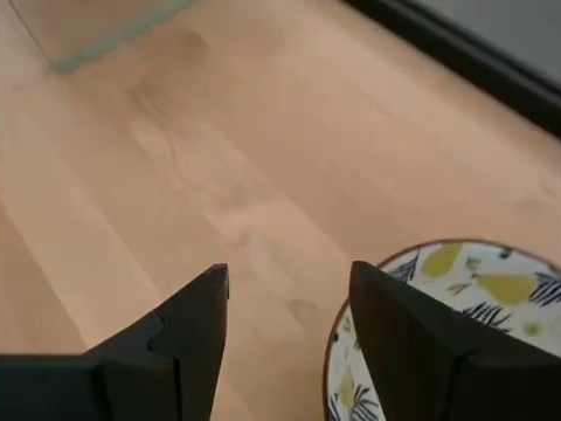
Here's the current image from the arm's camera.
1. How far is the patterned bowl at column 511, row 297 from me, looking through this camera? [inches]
I'd say 6.8 in.
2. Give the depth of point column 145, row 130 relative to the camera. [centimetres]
Roughly 25.5 cm.
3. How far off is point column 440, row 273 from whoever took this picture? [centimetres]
17.6 cm.
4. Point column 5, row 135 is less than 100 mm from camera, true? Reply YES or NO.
NO
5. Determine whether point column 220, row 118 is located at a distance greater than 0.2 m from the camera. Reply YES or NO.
YES
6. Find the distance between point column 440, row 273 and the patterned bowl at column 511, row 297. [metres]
Estimated: 0.031 m.
